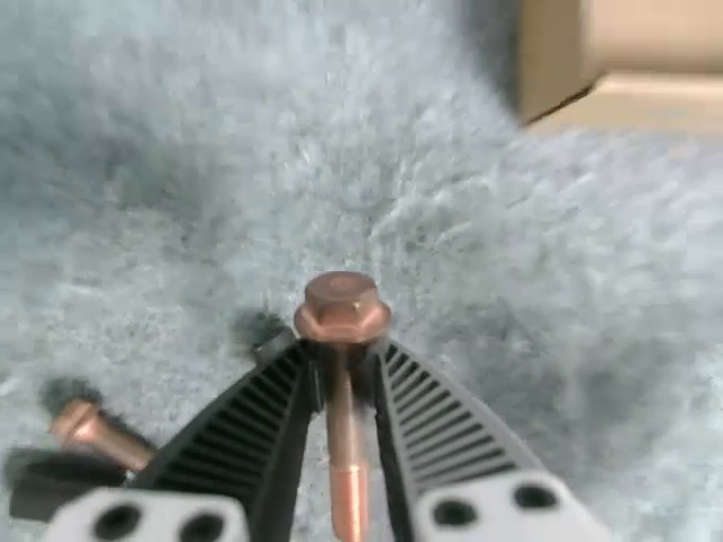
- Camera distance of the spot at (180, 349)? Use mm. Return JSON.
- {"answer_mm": 194}
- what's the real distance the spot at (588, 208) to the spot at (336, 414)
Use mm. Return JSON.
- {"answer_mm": 150}
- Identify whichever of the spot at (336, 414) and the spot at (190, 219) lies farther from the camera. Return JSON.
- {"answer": "spot at (190, 219)"}
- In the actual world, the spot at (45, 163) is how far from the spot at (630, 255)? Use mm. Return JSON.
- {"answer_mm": 234}
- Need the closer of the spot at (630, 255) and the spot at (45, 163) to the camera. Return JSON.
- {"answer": "spot at (45, 163)"}
